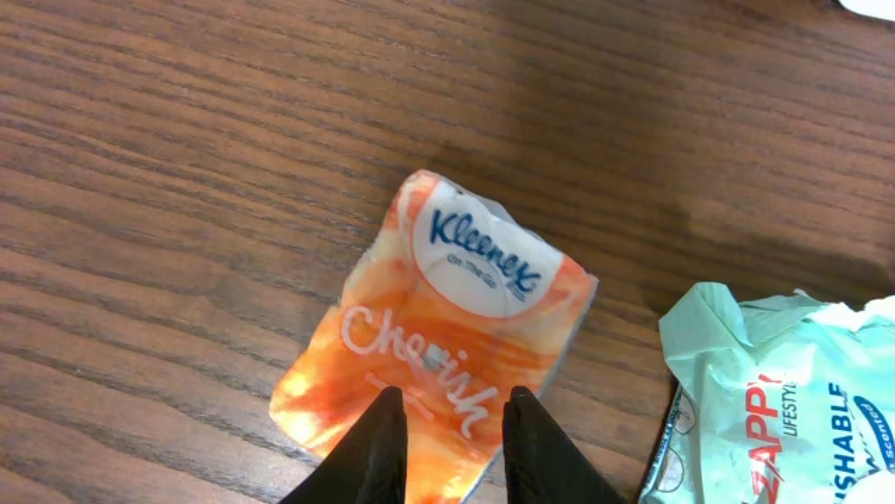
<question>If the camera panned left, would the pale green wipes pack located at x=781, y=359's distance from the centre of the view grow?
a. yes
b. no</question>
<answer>a. yes</answer>
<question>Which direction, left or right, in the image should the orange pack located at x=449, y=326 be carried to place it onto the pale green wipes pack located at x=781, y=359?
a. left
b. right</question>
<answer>b. right</answer>
